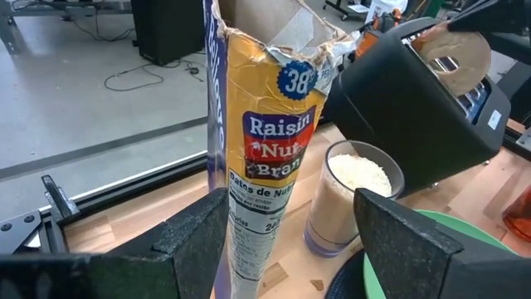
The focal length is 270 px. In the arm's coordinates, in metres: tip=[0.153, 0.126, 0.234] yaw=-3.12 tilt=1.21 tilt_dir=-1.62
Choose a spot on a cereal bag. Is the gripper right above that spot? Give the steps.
Cereal bag: at (265, 158)
Going straight down, the gripper lands at: (292, 199)
Gap right in the picture ≈ -0.014 m
Gap up in the picture ≈ 0.001 m
Picture right, in the arm's axes = (cos(yaw), sin(yaw)) = (cos(-3.12), sin(-3.12)) = (-1.000, -0.022)
Picture up, in the arm's axes = (-sin(yaw), cos(yaw)) = (0.022, -1.000)
Move = gap right × picture right + gap up × picture up = -0.014 × (-1.000, -0.022) + 0.001 × (0.022, -1.000) = (0.014, -0.001) m
Goal = tip + move = (0.153, 0.126) + (0.014, -0.001) = (0.167, 0.125) m
Length of the move = √(0.014² + (-0.001)²) = 0.014 m
Lined up (within 0.02 m)? 0.014 < 0.02, so yes
